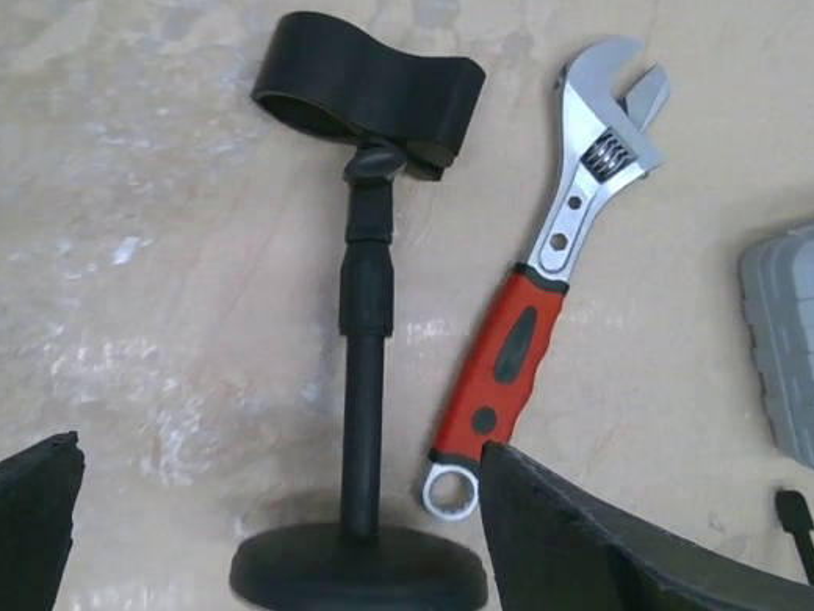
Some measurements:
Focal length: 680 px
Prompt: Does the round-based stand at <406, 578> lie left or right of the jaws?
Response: Right.

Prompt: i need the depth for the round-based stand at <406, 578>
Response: 10.2 inches.

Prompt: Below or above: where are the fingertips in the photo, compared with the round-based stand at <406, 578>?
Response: Above.

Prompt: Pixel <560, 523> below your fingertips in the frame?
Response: Yes.

